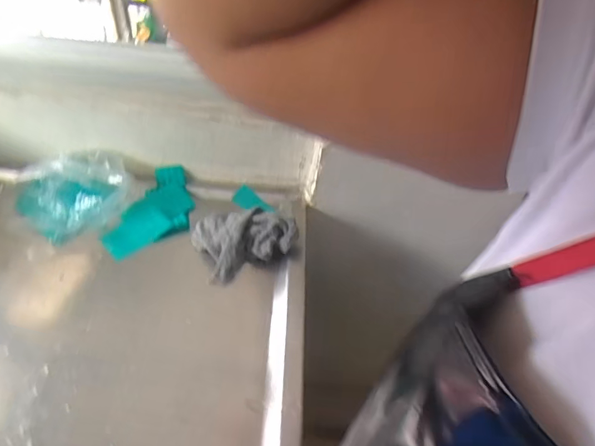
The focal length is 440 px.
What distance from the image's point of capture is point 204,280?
20.85 inches

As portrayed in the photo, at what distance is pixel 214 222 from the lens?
0.564m

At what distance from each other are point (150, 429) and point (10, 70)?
452 mm

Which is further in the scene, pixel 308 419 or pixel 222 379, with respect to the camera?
pixel 308 419

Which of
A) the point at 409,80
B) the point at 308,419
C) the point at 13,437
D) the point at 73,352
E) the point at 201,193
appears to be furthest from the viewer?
the point at 308,419

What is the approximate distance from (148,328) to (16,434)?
0.476 feet

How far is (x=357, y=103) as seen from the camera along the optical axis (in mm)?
198

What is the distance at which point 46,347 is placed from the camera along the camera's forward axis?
45.2cm

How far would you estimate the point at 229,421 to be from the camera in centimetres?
42.9

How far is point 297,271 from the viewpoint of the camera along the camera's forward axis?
548mm

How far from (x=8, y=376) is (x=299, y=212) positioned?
1.232 feet

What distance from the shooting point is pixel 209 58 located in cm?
19.4

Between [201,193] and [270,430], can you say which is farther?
[201,193]

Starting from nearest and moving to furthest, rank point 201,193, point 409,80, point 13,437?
point 409,80
point 13,437
point 201,193

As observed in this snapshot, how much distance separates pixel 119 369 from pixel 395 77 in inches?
16.02

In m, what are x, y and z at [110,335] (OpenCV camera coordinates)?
(-0.201, 0.121, 0.470)

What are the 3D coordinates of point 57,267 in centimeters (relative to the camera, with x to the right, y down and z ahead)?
(-28.8, 5.3, 52.5)

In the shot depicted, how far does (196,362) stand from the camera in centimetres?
45.8

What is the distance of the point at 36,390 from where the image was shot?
16.73 inches

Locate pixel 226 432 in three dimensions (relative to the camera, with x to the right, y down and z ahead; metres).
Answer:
(-0.069, 0.204, 0.425)

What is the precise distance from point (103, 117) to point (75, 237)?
0.516ft

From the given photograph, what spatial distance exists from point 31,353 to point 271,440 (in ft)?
0.849

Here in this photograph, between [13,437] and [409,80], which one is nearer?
[409,80]
